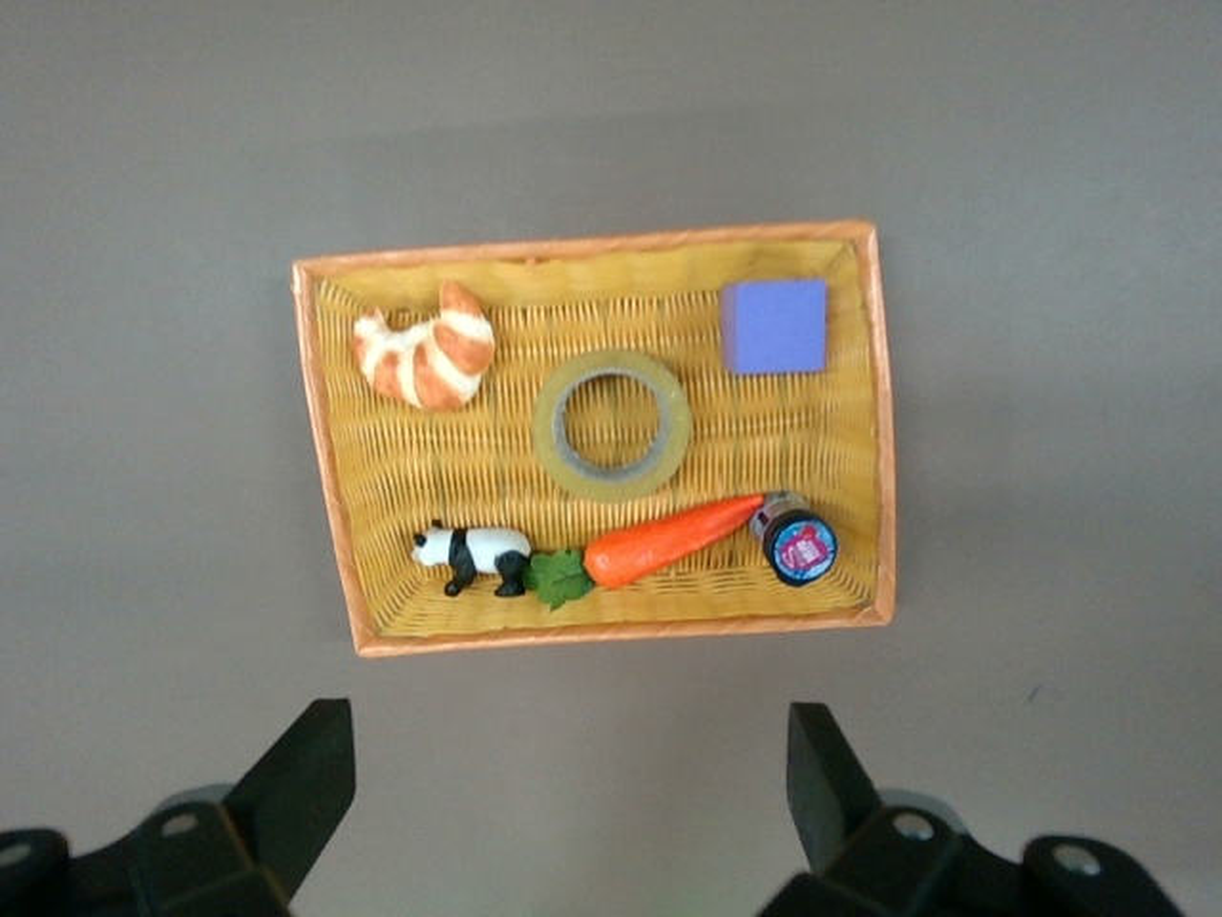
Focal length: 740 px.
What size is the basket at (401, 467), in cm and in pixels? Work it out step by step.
True size ≈ 39.5 cm
Edge pixels: (319, 459), (891, 419)
Apparent size = √((891 − 319)² + (459 − 419)²) = 573 px
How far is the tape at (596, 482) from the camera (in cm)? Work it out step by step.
True size ≈ 11.1 cm
Edge pixels: (533, 426), (690, 426)
Apparent size = 690 − 533 = 157 px
Depth = focal length × true size / apparent size = 740 × 11.1 / 157 = 52.3 cm
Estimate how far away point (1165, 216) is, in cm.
54.7
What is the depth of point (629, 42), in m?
0.528
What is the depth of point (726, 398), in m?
0.566
